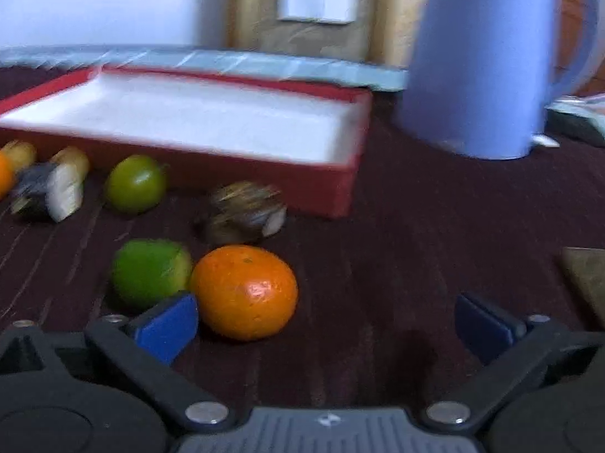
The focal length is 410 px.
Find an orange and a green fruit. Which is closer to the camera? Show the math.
Orange: at (244, 288), depth ~ 14.8 cm
Green fruit: at (136, 181), depth ~ 22.1 cm
Comparison: 14.8 < 22.1
Closer: orange
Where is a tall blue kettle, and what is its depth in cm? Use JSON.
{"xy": [480, 87], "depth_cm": 35.5}
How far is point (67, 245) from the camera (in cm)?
19.6
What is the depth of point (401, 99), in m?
0.43
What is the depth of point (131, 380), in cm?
6.4
